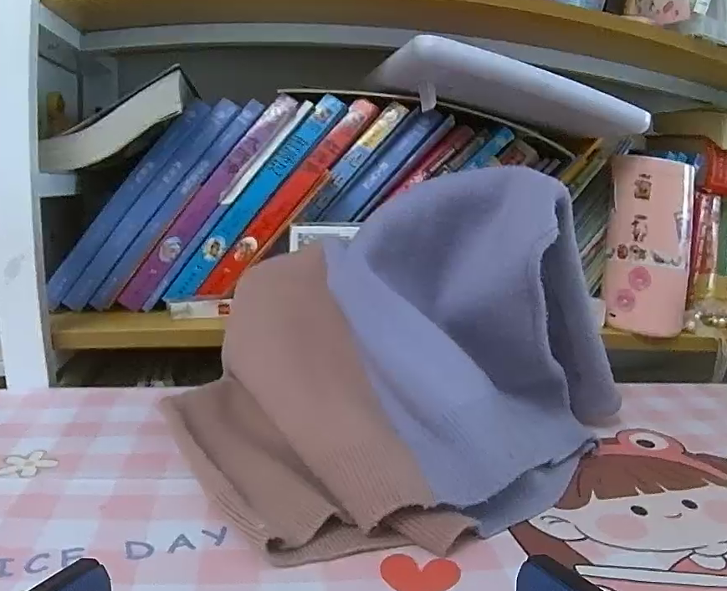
**Find the real distance, not the image one, between the point at <197, 408> and the point at <510, 78>. No need to be exact.**
329 millimeters.

**For this image, determine the depth of the point at <506, 361>. No need to be exact.**
330 millimeters.

**What's the range from the camera to the point at <56, 453>? No need to be exact.**
333 millimeters.

**Work out how far the point at <101, 1> is from the camera's viewpoint. No need to be exact.**
439 millimeters.

